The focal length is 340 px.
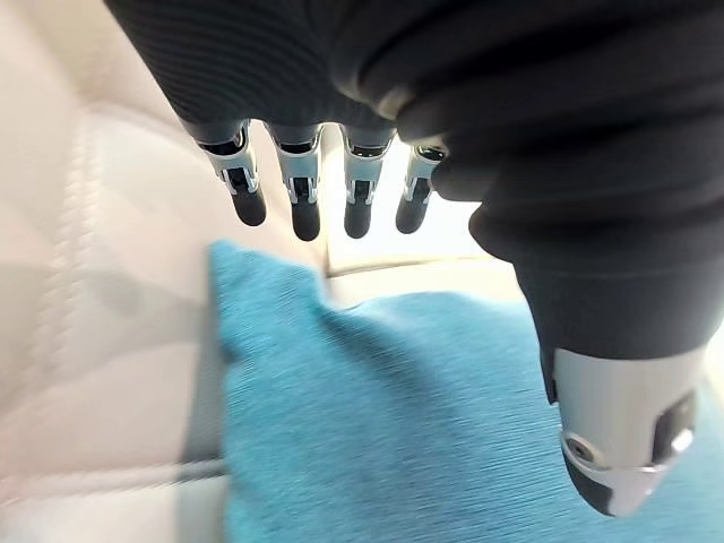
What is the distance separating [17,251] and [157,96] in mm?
153

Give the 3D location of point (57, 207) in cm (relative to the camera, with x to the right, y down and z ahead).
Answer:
(-16.0, -3.8, 17.5)

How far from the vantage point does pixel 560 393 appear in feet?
0.240

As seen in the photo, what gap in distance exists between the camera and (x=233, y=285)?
0.713 feet

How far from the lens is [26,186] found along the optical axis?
0.533 ft

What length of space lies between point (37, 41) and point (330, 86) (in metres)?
0.208

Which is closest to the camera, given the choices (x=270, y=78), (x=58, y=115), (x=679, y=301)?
(x=679, y=301)

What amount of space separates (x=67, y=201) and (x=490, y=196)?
0.718 ft

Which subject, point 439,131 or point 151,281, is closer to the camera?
point 439,131

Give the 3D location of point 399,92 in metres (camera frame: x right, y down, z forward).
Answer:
(0.005, -0.033, 0.060)

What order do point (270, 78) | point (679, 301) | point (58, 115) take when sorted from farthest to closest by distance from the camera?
point (58, 115)
point (270, 78)
point (679, 301)

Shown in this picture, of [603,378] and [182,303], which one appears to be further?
[182,303]

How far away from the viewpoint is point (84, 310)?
0.177 metres

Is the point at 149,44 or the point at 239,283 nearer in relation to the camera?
the point at 149,44

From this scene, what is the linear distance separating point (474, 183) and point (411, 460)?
13.2 cm

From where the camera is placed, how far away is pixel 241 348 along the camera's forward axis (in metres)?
0.195

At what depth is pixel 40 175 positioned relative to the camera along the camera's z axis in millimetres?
170

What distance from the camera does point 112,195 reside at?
20.6 centimetres

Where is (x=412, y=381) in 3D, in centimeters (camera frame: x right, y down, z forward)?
(2.1, 5.1, 17.4)

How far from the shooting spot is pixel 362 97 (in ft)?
0.222

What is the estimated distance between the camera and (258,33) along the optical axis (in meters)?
0.060

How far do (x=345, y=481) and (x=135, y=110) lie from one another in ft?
0.864

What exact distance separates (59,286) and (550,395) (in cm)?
21.5
